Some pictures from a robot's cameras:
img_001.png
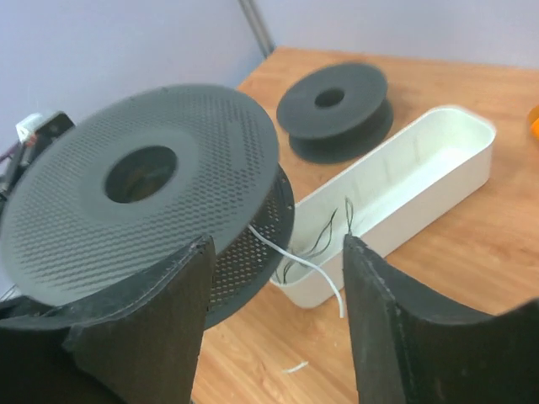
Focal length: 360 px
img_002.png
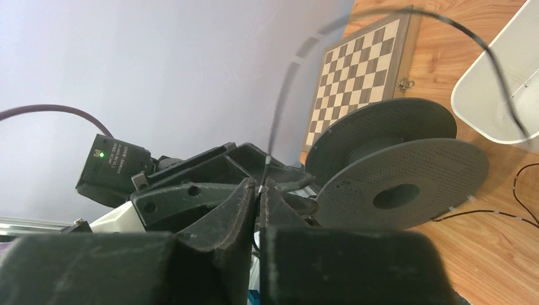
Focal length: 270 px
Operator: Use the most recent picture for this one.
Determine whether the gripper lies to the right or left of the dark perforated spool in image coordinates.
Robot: left
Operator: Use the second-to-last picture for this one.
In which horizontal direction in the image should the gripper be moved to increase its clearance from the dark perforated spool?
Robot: right
